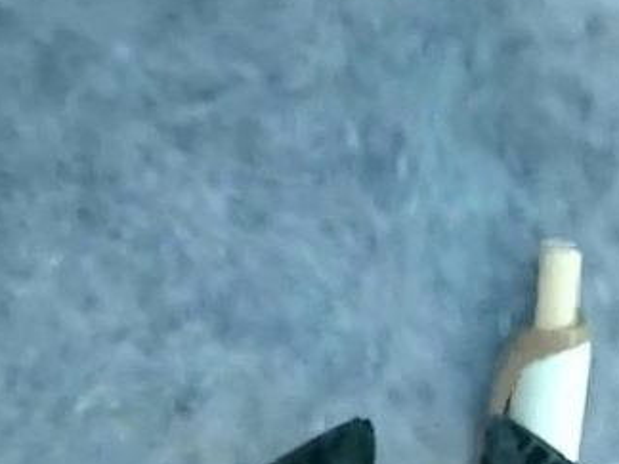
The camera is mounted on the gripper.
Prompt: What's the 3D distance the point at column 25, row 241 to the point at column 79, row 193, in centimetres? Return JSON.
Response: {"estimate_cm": 1.1}

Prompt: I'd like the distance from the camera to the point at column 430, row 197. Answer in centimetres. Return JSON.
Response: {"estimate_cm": 12.3}

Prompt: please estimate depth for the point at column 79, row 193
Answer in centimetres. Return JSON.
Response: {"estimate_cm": 12.9}

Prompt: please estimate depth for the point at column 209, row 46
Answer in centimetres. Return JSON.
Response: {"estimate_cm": 12.3}

